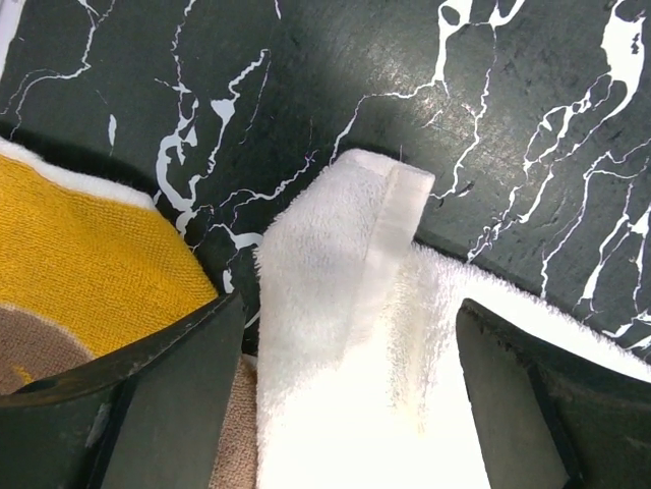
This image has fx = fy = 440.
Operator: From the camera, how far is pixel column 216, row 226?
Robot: 17.1 centimeters
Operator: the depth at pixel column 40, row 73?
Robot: 14.9 centimeters
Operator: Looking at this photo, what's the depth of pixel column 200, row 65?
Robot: 14.9 centimeters
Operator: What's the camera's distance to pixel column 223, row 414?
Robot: 13.2 centimeters
